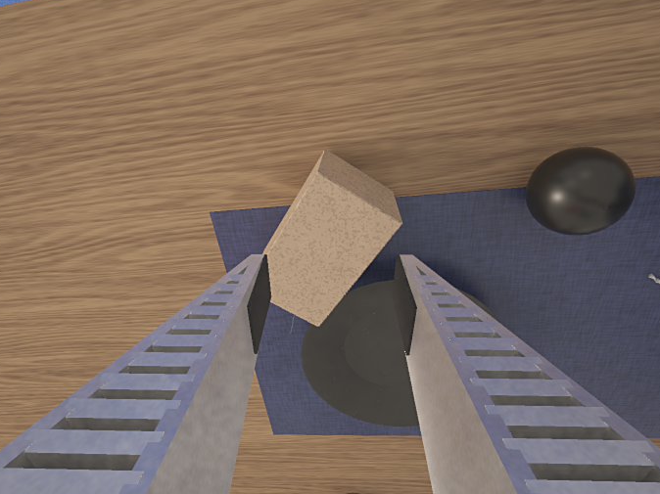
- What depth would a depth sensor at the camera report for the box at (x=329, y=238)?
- It's 0.202 m away.
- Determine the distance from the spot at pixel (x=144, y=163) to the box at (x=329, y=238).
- Somewhere around 0.157 m.
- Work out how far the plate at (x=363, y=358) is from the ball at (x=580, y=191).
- Around 0.219 m, point to point.
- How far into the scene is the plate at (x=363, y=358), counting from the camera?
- It's roughly 0.322 m from the lens.
